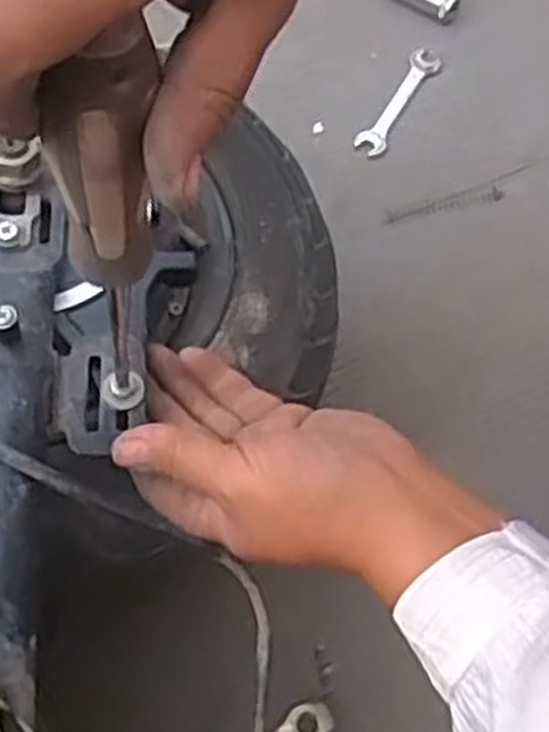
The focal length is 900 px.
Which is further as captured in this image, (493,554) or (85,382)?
(85,382)

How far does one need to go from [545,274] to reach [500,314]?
0.178ft

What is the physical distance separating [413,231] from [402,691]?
35.2 centimetres

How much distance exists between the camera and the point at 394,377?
0.671 metres

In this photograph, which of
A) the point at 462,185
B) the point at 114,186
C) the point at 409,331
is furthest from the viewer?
the point at 462,185

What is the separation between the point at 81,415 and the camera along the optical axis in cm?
39.7

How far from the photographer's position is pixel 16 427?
37.4 centimetres

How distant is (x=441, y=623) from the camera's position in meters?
0.341

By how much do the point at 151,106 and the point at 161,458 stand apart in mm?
195

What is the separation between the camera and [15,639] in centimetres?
34.9

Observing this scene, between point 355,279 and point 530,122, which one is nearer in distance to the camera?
point 355,279

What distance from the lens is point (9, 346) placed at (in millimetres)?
390

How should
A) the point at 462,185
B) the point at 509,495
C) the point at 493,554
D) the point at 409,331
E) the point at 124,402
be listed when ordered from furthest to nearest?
the point at 462,185
the point at 409,331
the point at 509,495
the point at 124,402
the point at 493,554

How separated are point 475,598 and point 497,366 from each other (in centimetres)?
36.7

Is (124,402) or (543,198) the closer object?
(124,402)

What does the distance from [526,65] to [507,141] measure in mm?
99

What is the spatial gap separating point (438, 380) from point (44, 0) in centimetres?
52.6

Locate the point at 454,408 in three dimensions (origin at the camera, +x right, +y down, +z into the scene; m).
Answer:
(0.132, 0.031, 0.664)

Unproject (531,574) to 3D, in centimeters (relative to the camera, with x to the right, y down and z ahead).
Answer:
(9.6, 7.8, 34.1)

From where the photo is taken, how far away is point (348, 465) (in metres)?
0.362

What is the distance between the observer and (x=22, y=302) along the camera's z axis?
0.399 m

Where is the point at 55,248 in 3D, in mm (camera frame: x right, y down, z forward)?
(-99, -54, 413)

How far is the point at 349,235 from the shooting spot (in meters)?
0.732
